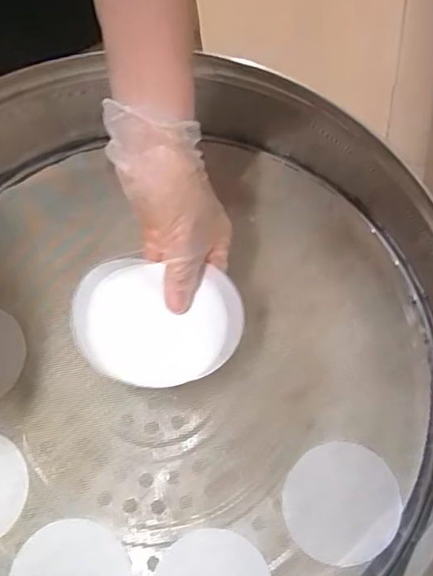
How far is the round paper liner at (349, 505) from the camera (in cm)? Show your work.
Edges: (341, 441), (341, 567)
Real size ≈ 10.5 cm
Size in the image = 567 − 441 = 126 px
Focal length ≈ 510 px
Distance = focal length × real size / size in the image = 510 × 10.5 / 126 = 42.5 cm
